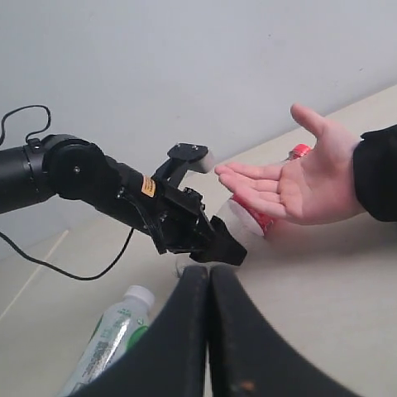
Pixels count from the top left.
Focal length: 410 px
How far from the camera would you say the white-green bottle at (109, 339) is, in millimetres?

485

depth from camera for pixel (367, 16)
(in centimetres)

57.5

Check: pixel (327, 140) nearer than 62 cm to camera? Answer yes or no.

yes

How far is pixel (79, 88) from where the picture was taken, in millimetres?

796

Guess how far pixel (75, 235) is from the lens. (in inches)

41.2

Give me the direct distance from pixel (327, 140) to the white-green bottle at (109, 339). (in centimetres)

33.1

